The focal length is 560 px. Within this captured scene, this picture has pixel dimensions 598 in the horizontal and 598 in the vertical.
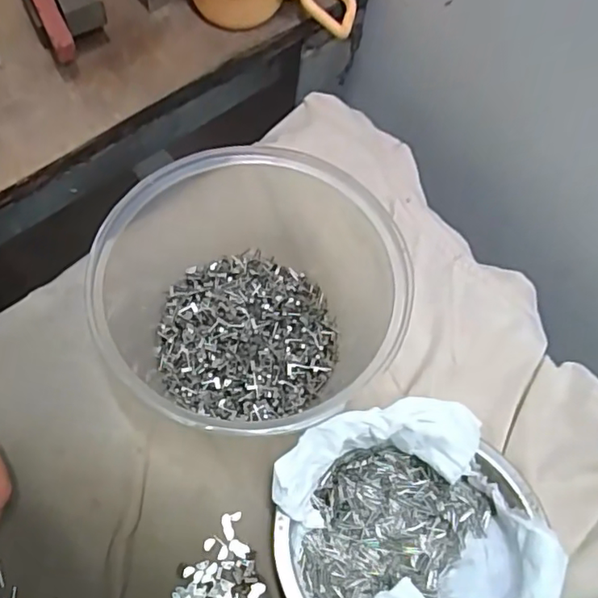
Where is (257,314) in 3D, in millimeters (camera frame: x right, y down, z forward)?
(-25, 11, 307)

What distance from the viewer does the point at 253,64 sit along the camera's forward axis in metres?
0.395

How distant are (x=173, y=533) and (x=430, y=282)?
8.07 inches

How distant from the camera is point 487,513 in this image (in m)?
0.285

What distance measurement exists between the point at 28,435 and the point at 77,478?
39 millimetres

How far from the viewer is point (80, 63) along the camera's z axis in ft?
1.187

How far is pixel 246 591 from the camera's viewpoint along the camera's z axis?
0.815 ft

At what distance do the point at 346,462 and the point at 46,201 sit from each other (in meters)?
0.260

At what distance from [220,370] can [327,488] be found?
0.084 meters

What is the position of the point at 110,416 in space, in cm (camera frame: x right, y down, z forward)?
(-10.4, 6.5, 28.5)

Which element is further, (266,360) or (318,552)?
(266,360)

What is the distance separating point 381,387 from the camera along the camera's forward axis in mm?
319

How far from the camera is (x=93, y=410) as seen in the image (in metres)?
0.287

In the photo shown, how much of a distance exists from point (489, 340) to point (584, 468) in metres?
0.081

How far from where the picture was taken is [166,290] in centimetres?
31.6

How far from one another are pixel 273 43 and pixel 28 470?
0.304 metres

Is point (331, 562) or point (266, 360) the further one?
point (266, 360)

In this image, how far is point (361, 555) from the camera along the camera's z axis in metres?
0.269

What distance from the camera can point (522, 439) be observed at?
303 mm

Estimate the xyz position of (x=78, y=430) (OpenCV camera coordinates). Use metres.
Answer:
(-0.120, 0.072, 0.281)
